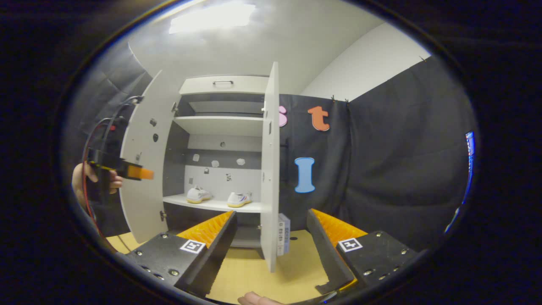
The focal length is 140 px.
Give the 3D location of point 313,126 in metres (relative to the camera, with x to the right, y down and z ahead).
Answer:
(0.362, -0.284, 1.120)

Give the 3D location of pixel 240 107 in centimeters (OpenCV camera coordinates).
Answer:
(-18.7, -32.7, 76.0)

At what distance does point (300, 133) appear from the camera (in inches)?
43.56

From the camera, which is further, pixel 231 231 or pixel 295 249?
pixel 295 249

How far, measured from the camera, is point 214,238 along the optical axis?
0.269 feet

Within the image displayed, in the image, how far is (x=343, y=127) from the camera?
1.103m

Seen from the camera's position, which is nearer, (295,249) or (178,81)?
(178,81)

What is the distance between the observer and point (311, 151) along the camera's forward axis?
108.2cm

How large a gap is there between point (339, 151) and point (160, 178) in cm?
123.4

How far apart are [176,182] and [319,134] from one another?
1.131 m

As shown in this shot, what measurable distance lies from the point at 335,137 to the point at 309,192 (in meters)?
0.581

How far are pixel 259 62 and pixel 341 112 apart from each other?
1476 millimetres

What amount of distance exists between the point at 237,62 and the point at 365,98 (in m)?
1.800

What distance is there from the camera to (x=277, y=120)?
0.330 meters

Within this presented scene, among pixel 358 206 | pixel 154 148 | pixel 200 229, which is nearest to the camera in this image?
pixel 200 229

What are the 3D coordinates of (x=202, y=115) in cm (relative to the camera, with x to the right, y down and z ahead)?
(-46.3, -30.8, 79.9)

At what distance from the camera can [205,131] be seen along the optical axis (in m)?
0.750

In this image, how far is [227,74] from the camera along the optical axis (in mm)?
596

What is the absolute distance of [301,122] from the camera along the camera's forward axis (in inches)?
44.33

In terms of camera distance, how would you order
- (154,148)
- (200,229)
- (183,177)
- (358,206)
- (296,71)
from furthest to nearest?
(296,71) → (358,206) → (183,177) → (154,148) → (200,229)

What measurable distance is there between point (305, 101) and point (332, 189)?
0.946 m

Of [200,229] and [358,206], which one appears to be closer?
[200,229]

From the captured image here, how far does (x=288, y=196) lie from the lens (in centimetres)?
100.8
